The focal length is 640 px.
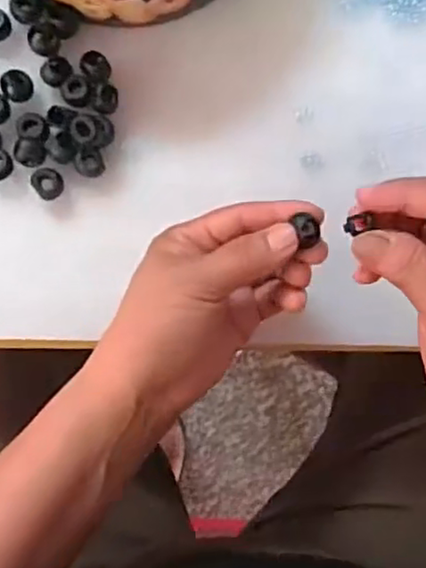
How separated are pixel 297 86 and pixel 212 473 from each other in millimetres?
602

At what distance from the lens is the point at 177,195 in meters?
0.401

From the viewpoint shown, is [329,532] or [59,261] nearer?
[59,261]

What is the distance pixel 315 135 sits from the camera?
406 millimetres

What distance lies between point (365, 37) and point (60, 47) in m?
0.186

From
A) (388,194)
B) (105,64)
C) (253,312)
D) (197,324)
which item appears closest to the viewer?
(388,194)

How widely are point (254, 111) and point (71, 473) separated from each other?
0.236 m

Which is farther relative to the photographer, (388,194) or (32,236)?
(32,236)

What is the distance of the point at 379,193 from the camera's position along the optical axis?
0.946 ft

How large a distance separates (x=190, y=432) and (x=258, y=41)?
58.2 cm

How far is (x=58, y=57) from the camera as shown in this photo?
0.395 metres

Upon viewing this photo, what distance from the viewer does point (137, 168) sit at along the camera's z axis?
0.397 m

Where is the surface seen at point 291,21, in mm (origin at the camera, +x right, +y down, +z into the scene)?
(50, -162, 409)

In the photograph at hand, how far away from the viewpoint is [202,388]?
33.2 cm

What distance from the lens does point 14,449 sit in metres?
0.322

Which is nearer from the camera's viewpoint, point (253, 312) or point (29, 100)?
point (253, 312)

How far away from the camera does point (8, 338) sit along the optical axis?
1.300 ft

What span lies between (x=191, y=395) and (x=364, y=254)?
11.3 centimetres

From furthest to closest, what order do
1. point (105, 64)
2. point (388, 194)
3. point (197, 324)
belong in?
point (105, 64) → point (197, 324) → point (388, 194)

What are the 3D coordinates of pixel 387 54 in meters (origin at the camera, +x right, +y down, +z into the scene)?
(0.112, -0.147, 0.414)

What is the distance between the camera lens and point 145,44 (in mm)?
402

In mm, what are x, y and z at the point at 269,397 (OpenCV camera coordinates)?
(80, 160, 897)

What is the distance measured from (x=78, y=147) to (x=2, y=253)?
0.076 metres
